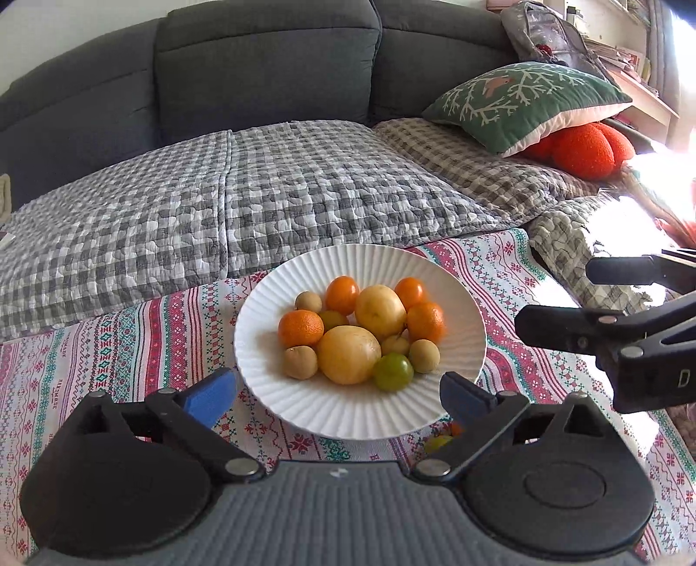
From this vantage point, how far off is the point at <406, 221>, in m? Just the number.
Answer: 0.388
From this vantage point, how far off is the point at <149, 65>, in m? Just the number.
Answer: 0.580
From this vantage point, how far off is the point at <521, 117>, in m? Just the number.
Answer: 0.419
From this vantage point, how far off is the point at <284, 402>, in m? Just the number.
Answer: 0.219
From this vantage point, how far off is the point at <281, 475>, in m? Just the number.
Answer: 0.055
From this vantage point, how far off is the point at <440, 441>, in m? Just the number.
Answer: 0.206
